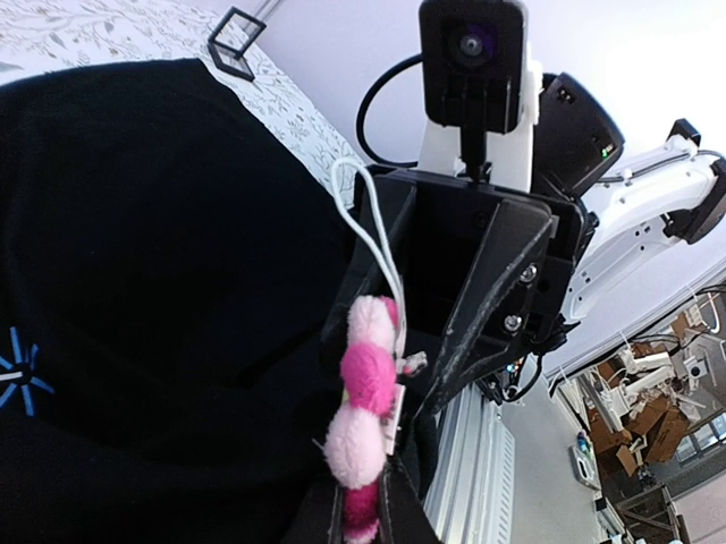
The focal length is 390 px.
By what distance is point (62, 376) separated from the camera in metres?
0.145

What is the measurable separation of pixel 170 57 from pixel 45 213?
32.2 cm

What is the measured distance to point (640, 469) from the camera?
312.1cm

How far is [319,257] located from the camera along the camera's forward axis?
387mm

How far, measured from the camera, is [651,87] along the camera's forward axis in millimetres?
518

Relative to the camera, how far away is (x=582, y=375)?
1079mm

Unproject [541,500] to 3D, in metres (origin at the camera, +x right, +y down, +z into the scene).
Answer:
(0.259, 0.334, 0.436)

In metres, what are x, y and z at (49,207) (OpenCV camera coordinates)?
(-0.193, -0.035, 0.185)

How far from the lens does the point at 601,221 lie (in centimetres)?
26.5

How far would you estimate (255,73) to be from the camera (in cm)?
56.8

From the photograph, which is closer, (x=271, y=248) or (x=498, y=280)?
(x=498, y=280)

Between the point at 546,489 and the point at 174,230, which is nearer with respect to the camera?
the point at 174,230

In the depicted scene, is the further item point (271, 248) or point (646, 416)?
point (646, 416)

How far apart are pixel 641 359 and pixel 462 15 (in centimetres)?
138.4

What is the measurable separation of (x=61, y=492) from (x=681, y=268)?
36.58 inches

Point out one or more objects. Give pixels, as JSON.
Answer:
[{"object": "small light-blue star emblem", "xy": [17, 380]}]

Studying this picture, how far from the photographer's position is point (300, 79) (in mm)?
735

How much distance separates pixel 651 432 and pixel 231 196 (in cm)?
463.3
